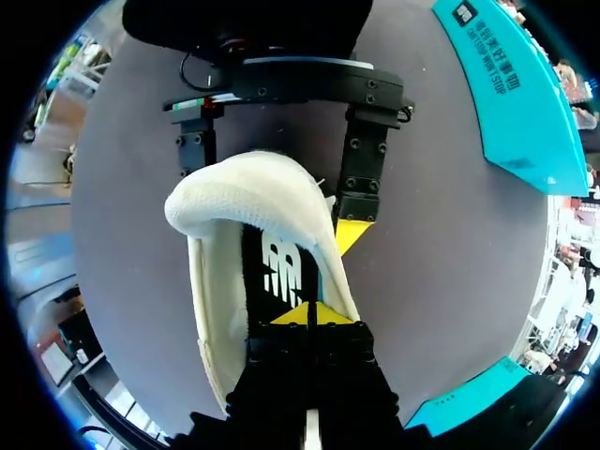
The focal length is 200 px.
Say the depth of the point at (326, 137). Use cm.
15.5 centimeters
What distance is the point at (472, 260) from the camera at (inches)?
7.1 inches
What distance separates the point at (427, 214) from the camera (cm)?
16.9 centimeters
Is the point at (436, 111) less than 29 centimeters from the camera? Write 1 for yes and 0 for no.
1
